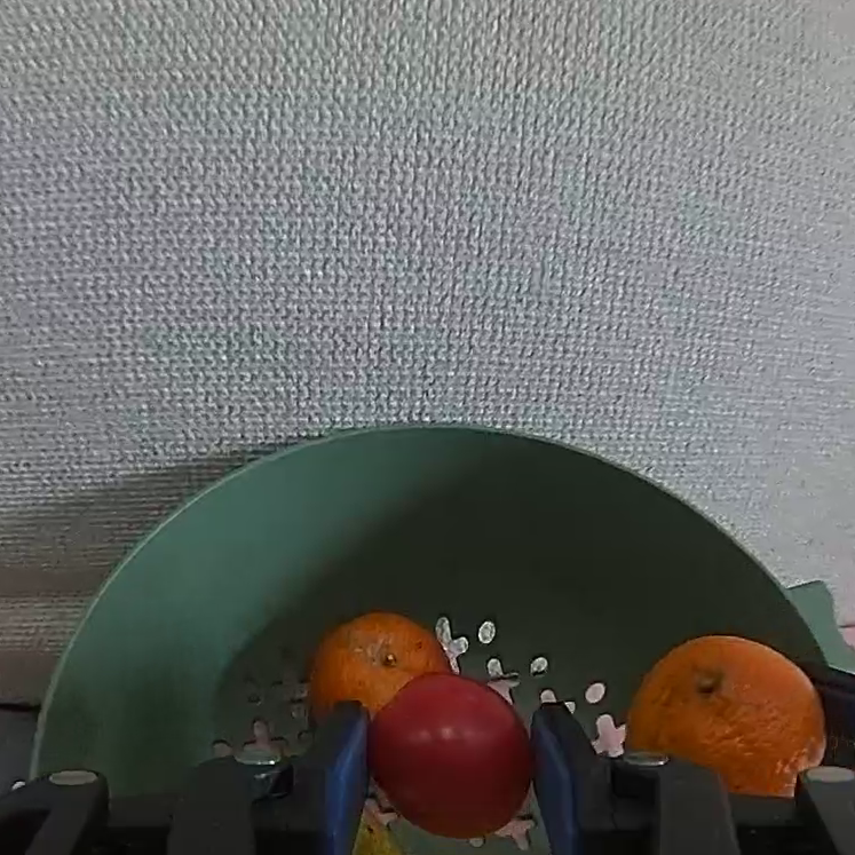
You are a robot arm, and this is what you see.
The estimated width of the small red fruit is 3 cm.
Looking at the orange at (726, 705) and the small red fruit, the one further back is the orange.
